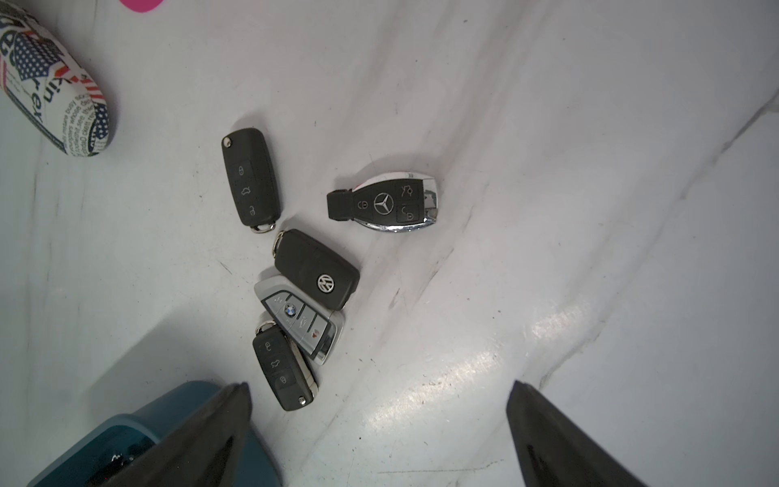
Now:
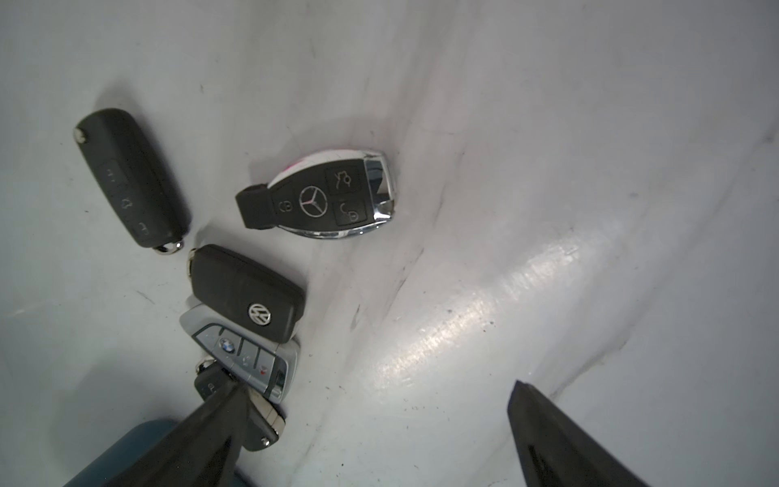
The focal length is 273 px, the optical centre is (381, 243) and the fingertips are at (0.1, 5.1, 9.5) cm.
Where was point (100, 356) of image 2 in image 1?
[167, 318]
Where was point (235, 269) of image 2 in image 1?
[314, 247]
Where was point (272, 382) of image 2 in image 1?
[319, 346]
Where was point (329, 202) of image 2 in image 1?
[395, 205]
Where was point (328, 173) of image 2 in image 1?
[398, 185]
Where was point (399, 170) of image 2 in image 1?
[443, 191]
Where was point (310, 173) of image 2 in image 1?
[385, 184]
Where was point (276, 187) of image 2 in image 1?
[359, 191]
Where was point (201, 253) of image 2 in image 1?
[288, 233]
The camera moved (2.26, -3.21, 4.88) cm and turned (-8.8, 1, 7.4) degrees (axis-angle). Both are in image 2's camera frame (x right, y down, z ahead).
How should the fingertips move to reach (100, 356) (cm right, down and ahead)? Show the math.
In image 1: (167, 318)
Lens distortion: small
Without the rotation = (167, 318) rotated by (8.8, -1, -7.4) degrees = (176, 301)
Disparity in x = 176 − 100 = 76 px
Pixels from centre = 176 − 381 = -205 px
Depth = (focal length × move right − pixels from centre × move ahead) / disparity = (273 × 2.26 − (-205) × 4.88) / 76 = (616.98 − (-1000.4)) / 76 = 1617.38 / 76 = 21.3 cm
Right of the camera ≈ -21.9 cm
Down from the camera ≈ 8.3 cm
Offset = (right, down, depth) − fingertips = (-21.9, 8.3, 21.3) − (0.1, 5.1, 9.5) = (-22.0, 3.2, 11.8) cm
Between the fingers? no
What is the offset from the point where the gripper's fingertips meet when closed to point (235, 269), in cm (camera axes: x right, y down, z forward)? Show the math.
In image 1: (314, 247)
Lens distortion: small
Without the rotation = (314, 247) rotated by (8.8, -1, -7.4) degrees = (307, 214)
Disparity in x = 307 − 235 = 72 px
Pixels from centre = 307 − 381 = -74 px
Depth = (focal length × move right − pixels from centre × move ahead) / disparity = (273 × 2.26 − (-74) × 4.88) / 72 = (616.98 − (-361.12)) / 72 = 978.1 / 72 = 13.6 cm
Right of the camera = (x − centre x) × depth / focal length = (235 − 381) × 13.6 / 273 = -7.3 cm
Down from the camera = (y − centre y) × depth / focal length = (269 − 243) × 13.6 / 273 = 1.3 cm
Offset = (right, down, depth) − fingertips = (-7.3, 1.3, 13.6) − (0.1, 5.1, 9.5) = (-7.4, -3.8, 4.1) cm
Between the fingers? no
